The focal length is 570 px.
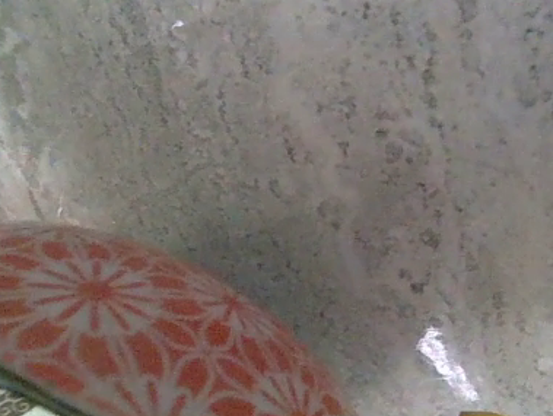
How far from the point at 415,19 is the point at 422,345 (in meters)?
0.059

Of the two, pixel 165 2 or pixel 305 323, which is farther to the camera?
pixel 305 323

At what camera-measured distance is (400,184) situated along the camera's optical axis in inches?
3.55

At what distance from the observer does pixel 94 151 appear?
0.106 metres

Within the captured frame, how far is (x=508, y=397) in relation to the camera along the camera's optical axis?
0.343 ft

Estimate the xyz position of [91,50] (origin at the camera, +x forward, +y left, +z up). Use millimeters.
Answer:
(96, 30, 25)

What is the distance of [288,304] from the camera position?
0.110 meters

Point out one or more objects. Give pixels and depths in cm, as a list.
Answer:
- orange bowl (139, 330): 6.3 cm

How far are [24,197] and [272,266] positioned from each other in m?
0.052

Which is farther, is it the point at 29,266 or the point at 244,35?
the point at 244,35

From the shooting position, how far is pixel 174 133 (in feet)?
0.324

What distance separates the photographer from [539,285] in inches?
3.59

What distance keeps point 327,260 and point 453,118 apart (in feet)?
0.111

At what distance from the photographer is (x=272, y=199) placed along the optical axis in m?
0.099

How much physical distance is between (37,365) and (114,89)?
0.184 feet

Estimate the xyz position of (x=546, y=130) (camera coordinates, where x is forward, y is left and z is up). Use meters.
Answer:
(0.079, -0.039, 0.011)

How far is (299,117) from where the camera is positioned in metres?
0.090

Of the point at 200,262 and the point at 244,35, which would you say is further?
the point at 200,262
